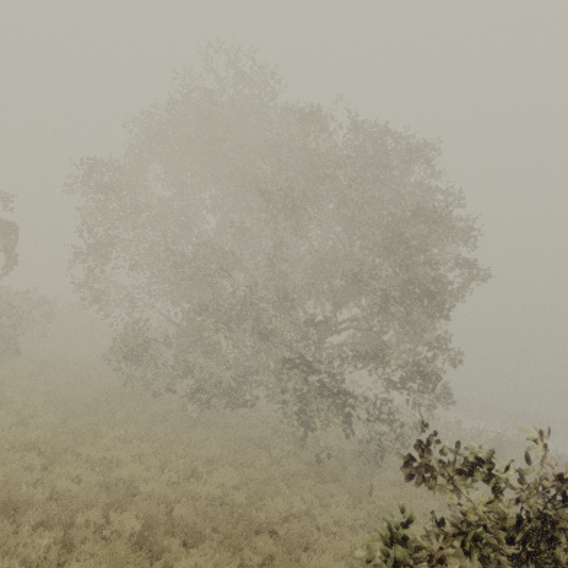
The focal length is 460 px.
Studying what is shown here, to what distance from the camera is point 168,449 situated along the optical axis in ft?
45.5

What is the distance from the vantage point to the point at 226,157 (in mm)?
20301

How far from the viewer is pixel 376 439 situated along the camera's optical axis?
16.1 metres

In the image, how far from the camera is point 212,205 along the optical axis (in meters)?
22.5

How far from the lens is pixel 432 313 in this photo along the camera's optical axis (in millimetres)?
13431

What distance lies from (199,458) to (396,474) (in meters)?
6.94

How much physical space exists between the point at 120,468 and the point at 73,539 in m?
2.76

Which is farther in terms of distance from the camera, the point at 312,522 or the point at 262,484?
the point at 262,484

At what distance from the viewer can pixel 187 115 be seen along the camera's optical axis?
20.2 m

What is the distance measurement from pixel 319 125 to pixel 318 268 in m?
6.53

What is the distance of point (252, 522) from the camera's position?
951 centimetres

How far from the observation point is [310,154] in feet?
51.2

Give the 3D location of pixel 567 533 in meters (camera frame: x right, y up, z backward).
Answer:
(3.12, -2.73, -4.81)

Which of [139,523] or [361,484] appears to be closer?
[139,523]

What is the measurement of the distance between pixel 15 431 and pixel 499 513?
37.6ft

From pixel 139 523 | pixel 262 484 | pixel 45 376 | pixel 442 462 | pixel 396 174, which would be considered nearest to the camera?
pixel 442 462

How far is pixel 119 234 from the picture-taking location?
68.3 feet

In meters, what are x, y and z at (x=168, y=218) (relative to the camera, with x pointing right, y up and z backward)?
(-5.08, 3.13, -22.12)

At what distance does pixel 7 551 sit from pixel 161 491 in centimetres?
298

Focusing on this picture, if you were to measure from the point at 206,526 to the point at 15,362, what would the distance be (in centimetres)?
1481

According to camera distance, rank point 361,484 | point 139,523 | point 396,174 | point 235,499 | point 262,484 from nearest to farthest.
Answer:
point 139,523
point 235,499
point 262,484
point 361,484
point 396,174

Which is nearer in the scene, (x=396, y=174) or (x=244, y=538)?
(x=244, y=538)
